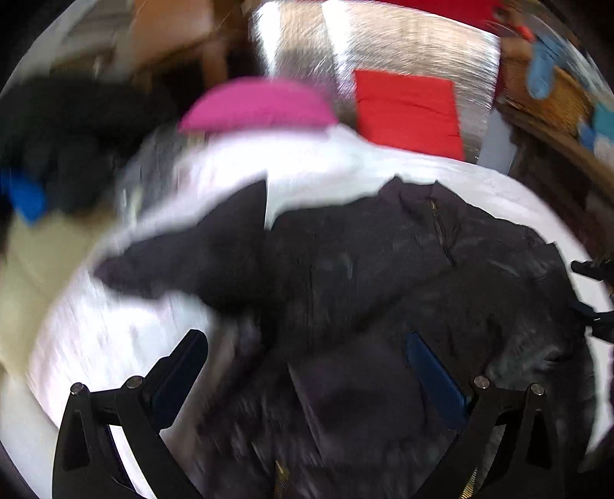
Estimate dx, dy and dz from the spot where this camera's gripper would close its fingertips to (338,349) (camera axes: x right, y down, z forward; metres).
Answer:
(0.028, 0.039, 0.061)

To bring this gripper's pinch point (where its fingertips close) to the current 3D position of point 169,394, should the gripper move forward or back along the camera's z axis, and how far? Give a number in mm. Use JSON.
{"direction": "back", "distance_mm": 63}

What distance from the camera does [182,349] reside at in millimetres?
89

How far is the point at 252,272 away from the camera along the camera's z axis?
0.191m

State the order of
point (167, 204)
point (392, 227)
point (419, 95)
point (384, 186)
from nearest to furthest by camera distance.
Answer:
point (392, 227) → point (384, 186) → point (167, 204) → point (419, 95)

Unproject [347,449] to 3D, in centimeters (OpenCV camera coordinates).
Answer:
(3.1, 13.5, 13.0)

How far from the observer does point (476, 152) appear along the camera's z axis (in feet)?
2.403

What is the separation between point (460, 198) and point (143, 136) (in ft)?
2.347

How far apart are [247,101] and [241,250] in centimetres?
44.3

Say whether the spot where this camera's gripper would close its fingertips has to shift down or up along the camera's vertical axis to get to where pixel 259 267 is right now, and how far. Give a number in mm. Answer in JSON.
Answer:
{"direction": "up", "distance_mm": 31}

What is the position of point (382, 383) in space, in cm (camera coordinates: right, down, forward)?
(6.1, 9.5, 16.3)

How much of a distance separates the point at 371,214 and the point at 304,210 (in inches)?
3.86

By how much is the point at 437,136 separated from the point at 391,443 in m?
0.804

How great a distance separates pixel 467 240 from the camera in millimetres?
276

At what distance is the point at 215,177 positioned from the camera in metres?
0.512

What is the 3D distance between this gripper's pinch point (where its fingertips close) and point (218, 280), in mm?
77

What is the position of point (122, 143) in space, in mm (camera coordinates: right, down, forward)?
(-436, -284, 376)

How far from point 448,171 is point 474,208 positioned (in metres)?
0.206

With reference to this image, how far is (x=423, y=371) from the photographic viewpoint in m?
0.090

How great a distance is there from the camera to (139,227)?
40.8 cm

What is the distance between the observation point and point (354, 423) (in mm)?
143

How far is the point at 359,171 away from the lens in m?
0.478

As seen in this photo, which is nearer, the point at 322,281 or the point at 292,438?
the point at 292,438

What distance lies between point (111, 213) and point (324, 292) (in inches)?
21.02

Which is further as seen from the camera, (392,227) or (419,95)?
(419,95)

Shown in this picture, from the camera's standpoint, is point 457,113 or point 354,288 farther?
point 457,113

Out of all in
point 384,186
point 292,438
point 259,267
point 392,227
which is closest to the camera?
point 292,438
